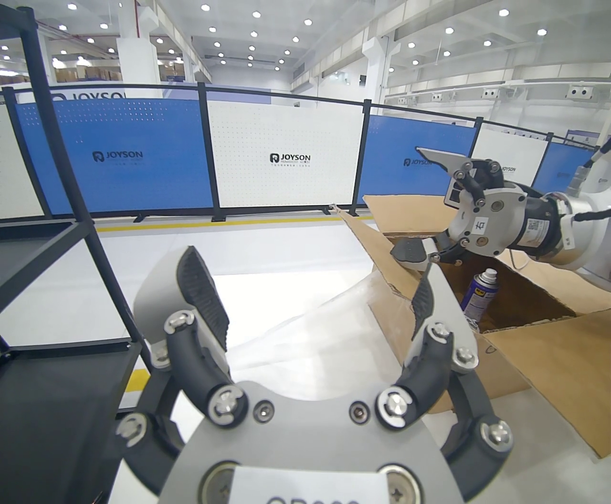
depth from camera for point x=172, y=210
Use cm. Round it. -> Depth: 213 centimeters.
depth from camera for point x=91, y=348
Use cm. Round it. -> Depth: 55 centimeters.
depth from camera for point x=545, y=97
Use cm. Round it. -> Depth: 555 centimeters.
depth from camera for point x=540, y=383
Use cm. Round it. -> Depth: 16 centimeters.
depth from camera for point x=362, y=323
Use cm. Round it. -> Depth: 44 centimeters.
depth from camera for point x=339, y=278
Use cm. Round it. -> Depth: 55 centimeters.
